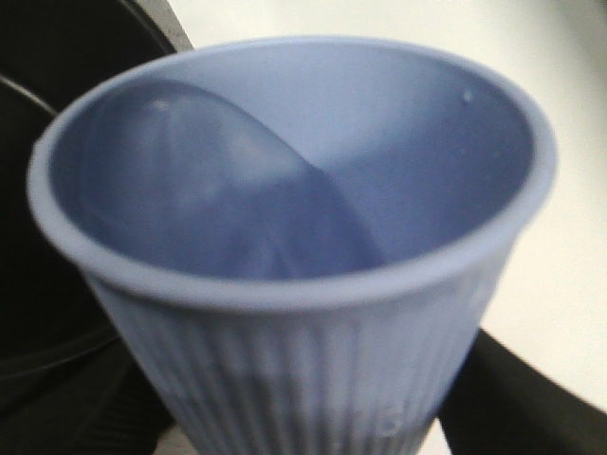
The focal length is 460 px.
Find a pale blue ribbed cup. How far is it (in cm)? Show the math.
Location: (319, 362)
Endpoints: (56, 245), (511, 245)
Size in pixels = 511 − 56 = 455 px
Real size ≈ 5.8 cm
Distance = focal length × real size ÷ size in pixels = 460 × 5.8 ÷ 455 = 5.9 cm
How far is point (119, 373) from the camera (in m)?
0.084
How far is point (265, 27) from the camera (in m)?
0.409
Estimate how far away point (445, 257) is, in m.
0.056
